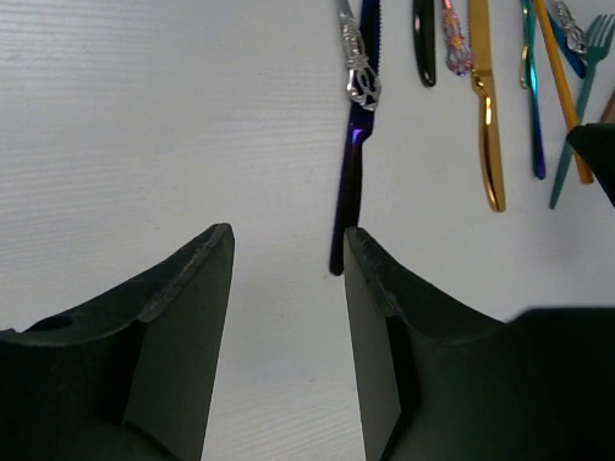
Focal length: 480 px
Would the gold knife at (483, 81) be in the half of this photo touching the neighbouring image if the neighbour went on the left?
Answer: no
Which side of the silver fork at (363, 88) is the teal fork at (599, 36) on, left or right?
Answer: right
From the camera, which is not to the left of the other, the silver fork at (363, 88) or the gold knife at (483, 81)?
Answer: the gold knife
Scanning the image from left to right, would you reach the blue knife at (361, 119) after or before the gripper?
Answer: after
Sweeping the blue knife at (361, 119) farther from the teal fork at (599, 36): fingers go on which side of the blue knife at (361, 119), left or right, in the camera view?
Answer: right
